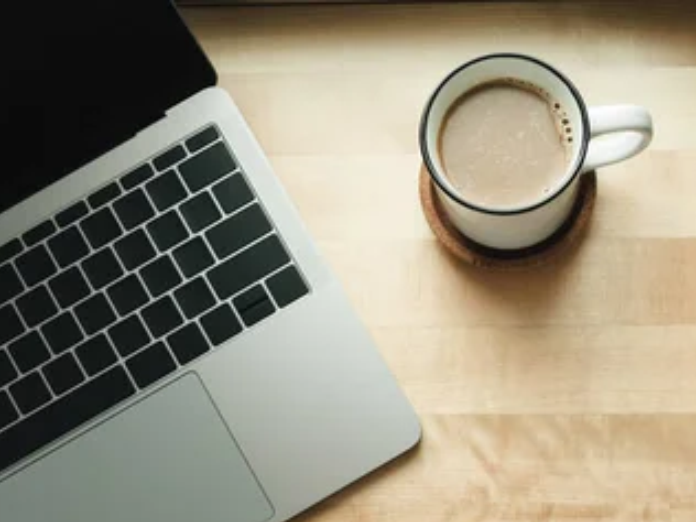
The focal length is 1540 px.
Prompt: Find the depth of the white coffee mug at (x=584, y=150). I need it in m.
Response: 0.713m

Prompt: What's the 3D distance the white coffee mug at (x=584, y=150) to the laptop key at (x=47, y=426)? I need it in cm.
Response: 29.3cm

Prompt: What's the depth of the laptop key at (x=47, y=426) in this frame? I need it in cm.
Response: 75.5cm

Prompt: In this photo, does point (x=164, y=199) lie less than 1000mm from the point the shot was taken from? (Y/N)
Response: Y

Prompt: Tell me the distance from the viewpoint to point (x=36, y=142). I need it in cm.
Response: 70.9cm

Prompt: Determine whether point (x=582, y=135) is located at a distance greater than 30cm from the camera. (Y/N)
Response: Y

